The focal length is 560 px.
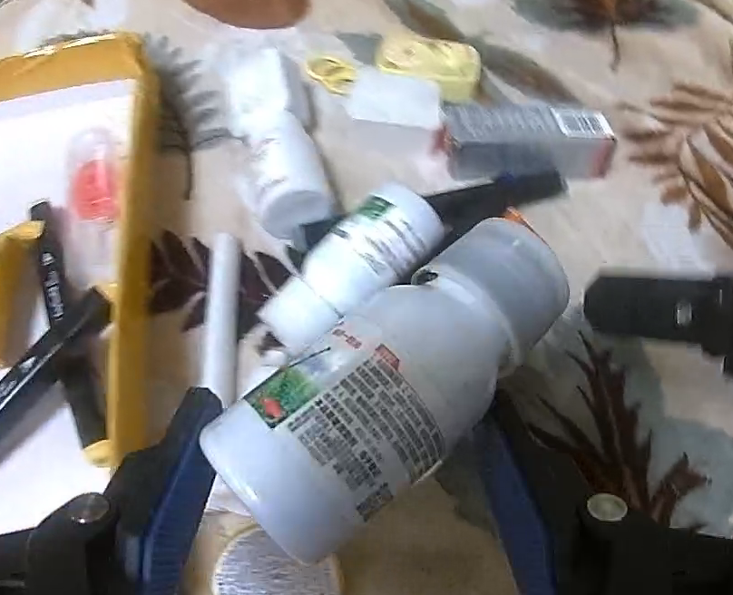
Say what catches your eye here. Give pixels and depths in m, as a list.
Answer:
- leaf-patterned blanket (669, 112): 0.323 m
- yellow-rimmed box (136, 182): 0.232 m
- white round disc (277, 588): 0.151 m
- large white bottle (379, 382): 0.099 m

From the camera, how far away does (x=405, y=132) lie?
283mm

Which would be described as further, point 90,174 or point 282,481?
point 90,174

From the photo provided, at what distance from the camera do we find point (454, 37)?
1.132 feet

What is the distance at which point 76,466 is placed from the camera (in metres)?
0.192

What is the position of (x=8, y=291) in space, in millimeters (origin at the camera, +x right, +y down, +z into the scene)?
(-162, 0, 218)

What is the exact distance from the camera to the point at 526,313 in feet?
0.376

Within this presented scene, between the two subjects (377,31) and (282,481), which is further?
(377,31)

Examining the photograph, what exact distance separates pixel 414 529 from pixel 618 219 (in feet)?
0.631

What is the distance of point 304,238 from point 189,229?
6.2 cm

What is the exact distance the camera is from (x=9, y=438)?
19.4 cm

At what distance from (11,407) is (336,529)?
15.6 cm

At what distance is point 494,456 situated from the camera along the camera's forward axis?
109mm

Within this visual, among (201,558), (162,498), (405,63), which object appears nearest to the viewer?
(162,498)

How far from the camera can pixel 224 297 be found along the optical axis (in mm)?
236

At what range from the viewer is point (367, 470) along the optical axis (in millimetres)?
95

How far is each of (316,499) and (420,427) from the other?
23mm

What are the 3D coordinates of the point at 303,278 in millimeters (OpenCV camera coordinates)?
(-25, -7, 218)
